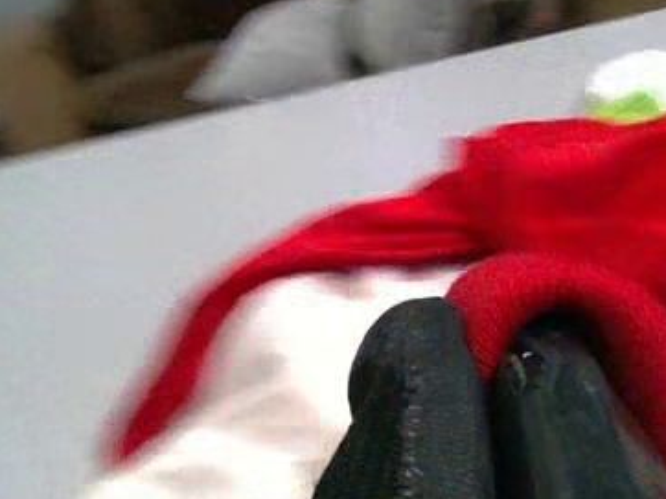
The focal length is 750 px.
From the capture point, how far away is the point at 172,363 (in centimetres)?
29.7

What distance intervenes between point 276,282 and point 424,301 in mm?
199

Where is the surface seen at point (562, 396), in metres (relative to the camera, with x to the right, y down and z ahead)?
(0.021, 0.014, 0.067)

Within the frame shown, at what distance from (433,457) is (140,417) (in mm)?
257

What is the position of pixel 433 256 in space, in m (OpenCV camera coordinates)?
(0.038, 0.003, 0.281)

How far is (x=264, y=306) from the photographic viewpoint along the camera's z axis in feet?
0.888

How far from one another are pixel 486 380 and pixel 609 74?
0.437 meters

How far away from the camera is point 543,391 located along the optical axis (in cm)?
6.8

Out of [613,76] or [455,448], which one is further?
[613,76]

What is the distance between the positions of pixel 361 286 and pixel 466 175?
60 millimetres

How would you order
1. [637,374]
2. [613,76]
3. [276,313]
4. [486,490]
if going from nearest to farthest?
1. [486,490]
2. [637,374]
3. [276,313]
4. [613,76]

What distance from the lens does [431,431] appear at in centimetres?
6.3

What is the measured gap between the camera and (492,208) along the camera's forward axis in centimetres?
26.7

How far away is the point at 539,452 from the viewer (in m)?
0.062

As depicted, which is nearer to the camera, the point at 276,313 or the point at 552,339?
the point at 552,339

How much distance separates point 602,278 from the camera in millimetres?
85

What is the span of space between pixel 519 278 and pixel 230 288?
216 mm

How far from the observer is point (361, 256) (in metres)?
0.283

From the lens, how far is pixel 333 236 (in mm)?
299

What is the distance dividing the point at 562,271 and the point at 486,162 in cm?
19.6

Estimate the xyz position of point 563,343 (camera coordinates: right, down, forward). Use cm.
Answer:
(2.4, 1.0, 7.7)

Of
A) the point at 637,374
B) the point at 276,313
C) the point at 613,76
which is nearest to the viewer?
the point at 637,374

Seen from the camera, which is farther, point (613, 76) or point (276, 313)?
point (613, 76)
